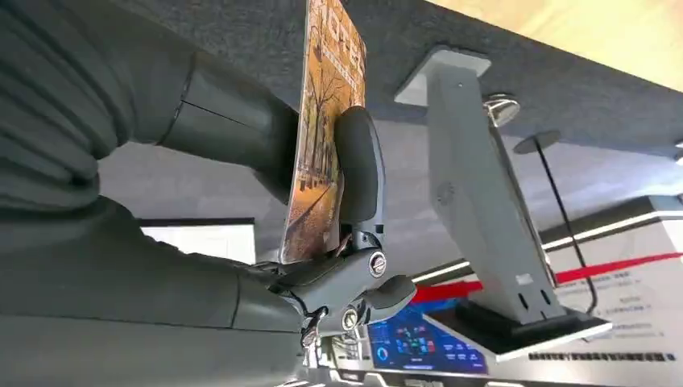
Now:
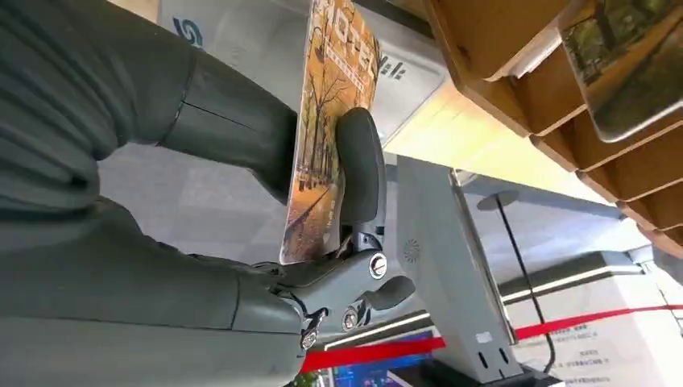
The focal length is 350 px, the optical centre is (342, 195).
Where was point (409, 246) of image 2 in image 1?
[443, 188]
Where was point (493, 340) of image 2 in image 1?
[533, 282]
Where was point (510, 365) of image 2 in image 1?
[552, 306]
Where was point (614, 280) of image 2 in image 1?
[663, 225]
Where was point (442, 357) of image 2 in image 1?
[480, 299]
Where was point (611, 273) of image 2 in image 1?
[660, 218]
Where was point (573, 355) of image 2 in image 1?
[613, 302]
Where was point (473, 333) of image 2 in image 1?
[513, 275]
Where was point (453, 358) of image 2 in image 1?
[492, 300]
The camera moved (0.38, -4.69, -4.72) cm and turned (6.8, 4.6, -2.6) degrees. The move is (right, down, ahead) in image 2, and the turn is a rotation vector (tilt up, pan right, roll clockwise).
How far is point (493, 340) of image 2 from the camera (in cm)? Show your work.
Same point in image 1: (533, 282)
Lens distortion: small
With the camera's turn undone = (533, 282) rotated by (-6.8, -4.6, 2.6) degrees = (499, 331)
Disparity in y = 331 - 340 = -9 px, too small to triangulate
Depth ≈ 113.9 cm
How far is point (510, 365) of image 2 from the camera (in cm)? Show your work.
Same point in image 1: (552, 306)
Lens distortion: small
With the camera's turn undone = (552, 306) rotated by (-6.8, -4.6, 2.6) degrees = (518, 357)
Disparity in x = 518 - 510 = 8 px, too small to triangulate
Depth ≈ 110.8 cm
